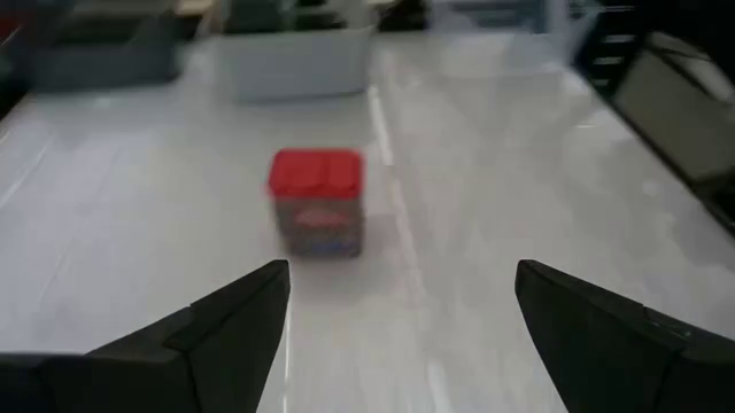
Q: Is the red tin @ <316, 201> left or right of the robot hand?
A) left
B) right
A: A
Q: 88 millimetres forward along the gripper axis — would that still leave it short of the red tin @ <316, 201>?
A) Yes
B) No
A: A
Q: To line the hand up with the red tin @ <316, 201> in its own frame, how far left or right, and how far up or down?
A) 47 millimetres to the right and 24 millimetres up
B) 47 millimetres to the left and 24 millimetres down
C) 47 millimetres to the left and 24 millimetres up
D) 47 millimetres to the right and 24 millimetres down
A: B
